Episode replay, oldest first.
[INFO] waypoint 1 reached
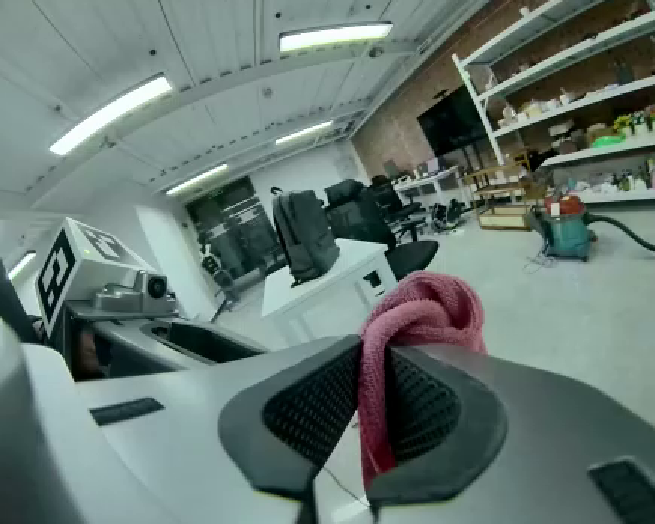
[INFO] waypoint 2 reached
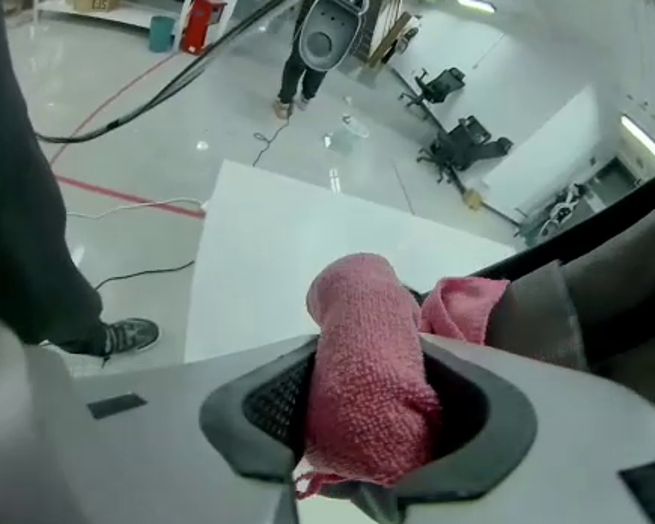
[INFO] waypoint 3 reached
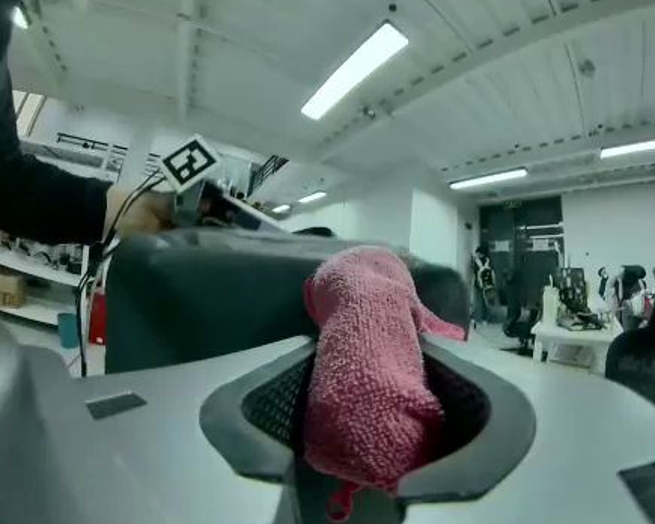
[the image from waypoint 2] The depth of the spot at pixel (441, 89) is 293 cm.
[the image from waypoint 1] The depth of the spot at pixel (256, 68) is 208 cm.
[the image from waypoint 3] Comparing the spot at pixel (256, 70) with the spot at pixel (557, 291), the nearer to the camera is the spot at pixel (557, 291).
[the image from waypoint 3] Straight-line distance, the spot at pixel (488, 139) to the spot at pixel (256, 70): 304 cm.
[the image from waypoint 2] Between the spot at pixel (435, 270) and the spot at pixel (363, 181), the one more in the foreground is the spot at pixel (435, 270).
